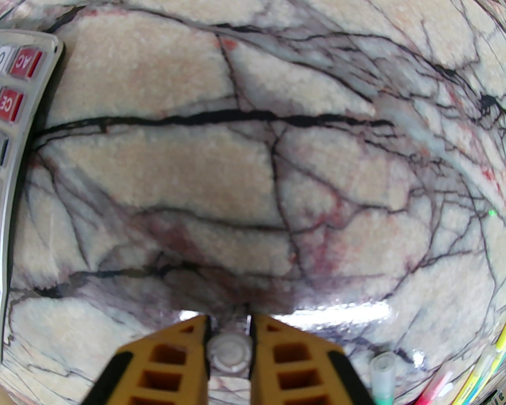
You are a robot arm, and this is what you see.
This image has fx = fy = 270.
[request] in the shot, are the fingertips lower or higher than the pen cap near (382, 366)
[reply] higher
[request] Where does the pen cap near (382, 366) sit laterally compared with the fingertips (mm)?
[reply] 86 right
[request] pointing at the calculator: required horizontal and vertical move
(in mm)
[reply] 77 left; 101 up
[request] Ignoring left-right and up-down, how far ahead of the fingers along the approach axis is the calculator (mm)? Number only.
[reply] 33
